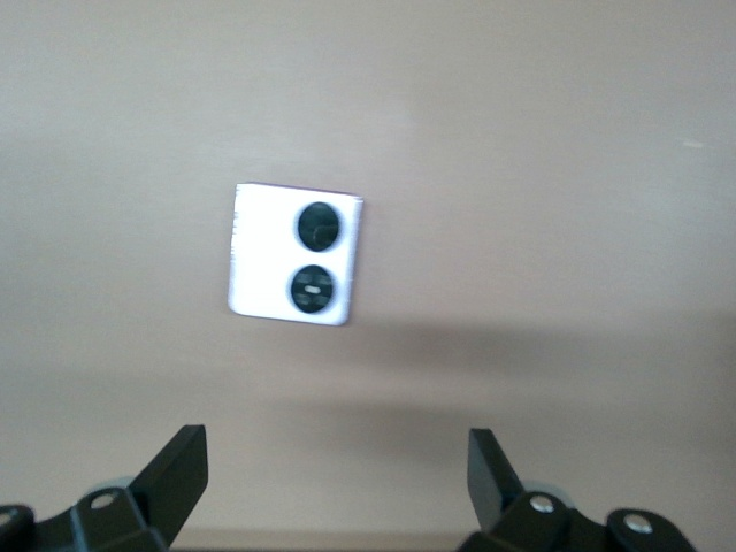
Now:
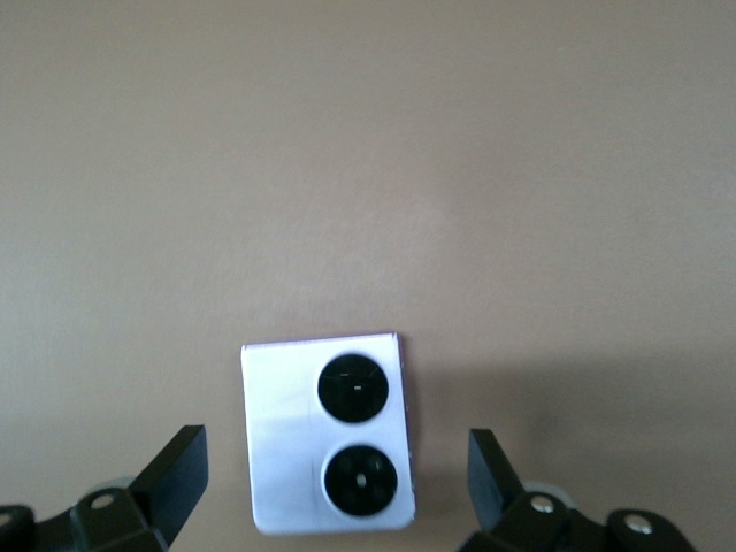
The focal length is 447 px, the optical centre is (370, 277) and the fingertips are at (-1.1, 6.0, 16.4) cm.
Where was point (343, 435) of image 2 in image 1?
[306, 257]
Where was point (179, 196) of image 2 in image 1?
[203, 53]
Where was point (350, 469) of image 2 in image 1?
[305, 281]
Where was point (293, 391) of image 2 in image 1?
[275, 220]
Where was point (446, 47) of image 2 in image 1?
out of view
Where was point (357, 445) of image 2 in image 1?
[314, 266]
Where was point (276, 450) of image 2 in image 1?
[255, 258]
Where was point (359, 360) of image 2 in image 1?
[328, 209]
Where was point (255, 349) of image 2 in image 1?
[250, 186]
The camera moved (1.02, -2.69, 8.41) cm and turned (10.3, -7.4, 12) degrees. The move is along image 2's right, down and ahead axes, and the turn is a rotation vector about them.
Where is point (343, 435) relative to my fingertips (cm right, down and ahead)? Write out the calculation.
Match in image 1: (306, 257)
Lens distortion: small
Corrected for the turn = (306, 257) rotated by (-10.3, 7.4, -12) degrees = (369, 345)
Parallax in y = 345 - 435 = -90 px
Pixels from centre = 345 - 277 = 68 px
Depth = (focal length * move down - pixels from centre * move ahead) / parallax = (447 * (-2.69) - 68 * 8.41) / (-90) = (-1202.43 - 571.88) / (-90) = -1774.31 / (-90) = 19.7 cm
Right of the camera = (x - centre x) * depth / focal length = (343 - 370) * 19.7 / 447 = -1.2 cm
Down from the camera = (y - centre y) * depth / focal length = (435 - 277) * 19.7 / 447 = 7.0 cm
Offset = (right, down, depth) - fingertips = (-1.2, 7.0, 19.7) - (-1.1, 6.0, 16.4) = (-0.1, 1.0, 3.3) cm
Between the fingers? no
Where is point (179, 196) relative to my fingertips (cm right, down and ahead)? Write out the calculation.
Match in image 1: (203, 53)
Lens distortion: small
Corrected for the turn = (203, 53) rotated by (-10.3, 7.4, -12) degrees = (244, 182)
Parallax in x = 244 - 179 = 65 px
Pixels from centre = 244 - 370 = -126 px
Depth = (focal length * move right - pixels from centre * move ahead) / parallax = (447 * 1.02 - (-126) * 8.41) / 65 = (455.94 - (-1059.66)) / 65 = 1515.6 / 65 = 23.3 cm
Right of the camera = (x - centre x) * depth / focal length = (179 - 370) * 23.3 / 447 = -10.0 cm
Down from the camera = (y - centre y) * depth / focal length = (196 - 277) * 23.3 / 447 = -4.2 cm
Offset = (right, down, depth) - fingertips = (-10.0, -4.2, 23.3) - (-1.1, 6.0, 16.4) = (-8.9, -10.2, 6.9) cm
Between the fingers? no
